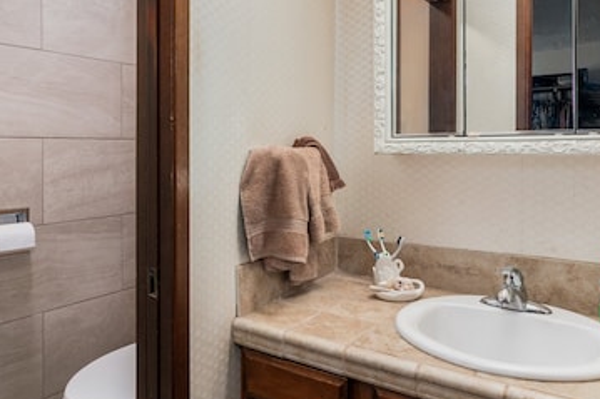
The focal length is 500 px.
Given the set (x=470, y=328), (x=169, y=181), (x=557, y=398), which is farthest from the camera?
(x=470, y=328)

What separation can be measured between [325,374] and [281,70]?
85cm

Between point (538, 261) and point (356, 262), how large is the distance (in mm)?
557

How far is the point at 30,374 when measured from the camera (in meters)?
1.74

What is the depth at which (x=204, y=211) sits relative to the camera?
3.99 feet

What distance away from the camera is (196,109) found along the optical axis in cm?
117

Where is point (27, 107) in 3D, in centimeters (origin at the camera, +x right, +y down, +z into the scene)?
(-96, -32, 162)

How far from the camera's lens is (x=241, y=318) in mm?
1321

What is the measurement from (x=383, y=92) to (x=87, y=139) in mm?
1134

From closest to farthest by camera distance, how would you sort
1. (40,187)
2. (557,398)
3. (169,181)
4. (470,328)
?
(557,398), (169,181), (470,328), (40,187)

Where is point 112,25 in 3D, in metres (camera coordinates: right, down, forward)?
(-0.77, -0.71, 1.91)

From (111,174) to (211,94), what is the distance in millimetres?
941

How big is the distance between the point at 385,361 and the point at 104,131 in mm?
1416

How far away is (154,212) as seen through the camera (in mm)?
1155

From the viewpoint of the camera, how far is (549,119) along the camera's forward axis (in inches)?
54.4

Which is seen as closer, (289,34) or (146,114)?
(146,114)

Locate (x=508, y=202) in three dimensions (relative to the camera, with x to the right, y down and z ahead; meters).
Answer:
(0.59, 0.00, 1.52)

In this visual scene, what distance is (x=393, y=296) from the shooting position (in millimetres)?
1471

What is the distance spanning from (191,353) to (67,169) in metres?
0.98

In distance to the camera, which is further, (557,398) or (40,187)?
(40,187)

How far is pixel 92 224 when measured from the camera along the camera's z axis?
6.26ft

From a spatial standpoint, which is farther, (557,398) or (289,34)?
(289,34)

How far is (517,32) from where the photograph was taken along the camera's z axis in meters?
1.42
